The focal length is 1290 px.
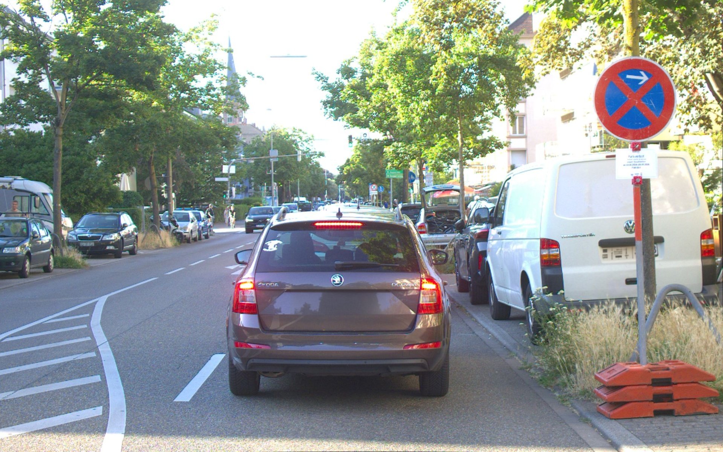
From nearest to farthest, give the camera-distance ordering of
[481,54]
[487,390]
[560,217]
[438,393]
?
[438,393] < [487,390] < [560,217] < [481,54]

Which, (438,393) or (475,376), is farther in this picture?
(475,376)

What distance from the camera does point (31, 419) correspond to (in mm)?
9283

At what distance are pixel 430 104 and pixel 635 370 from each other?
1968 centimetres

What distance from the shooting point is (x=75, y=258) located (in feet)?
113

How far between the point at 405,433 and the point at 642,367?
2.13 meters

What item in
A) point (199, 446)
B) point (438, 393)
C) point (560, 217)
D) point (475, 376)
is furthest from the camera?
point (560, 217)

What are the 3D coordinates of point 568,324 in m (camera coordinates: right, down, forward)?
(1.74, 0.86, 10.75)

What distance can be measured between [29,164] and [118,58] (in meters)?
24.5

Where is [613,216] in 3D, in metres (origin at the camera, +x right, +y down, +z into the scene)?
(2.53, -0.04, 12.81)

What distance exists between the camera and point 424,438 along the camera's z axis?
339 inches

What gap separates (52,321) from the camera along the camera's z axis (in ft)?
58.0

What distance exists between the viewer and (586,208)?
1287 cm

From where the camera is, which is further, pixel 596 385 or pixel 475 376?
pixel 475 376

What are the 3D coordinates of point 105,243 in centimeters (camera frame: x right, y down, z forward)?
(-803, 70, 4086)

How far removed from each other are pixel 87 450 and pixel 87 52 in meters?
25.4

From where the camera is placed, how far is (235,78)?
5302 cm

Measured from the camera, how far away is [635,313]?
10571mm

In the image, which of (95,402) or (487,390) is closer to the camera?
(95,402)

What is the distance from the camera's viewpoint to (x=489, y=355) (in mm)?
13377

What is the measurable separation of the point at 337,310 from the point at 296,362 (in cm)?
46

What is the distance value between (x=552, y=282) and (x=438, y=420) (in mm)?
3878

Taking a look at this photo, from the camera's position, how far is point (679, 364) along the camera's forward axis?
31.7 feet
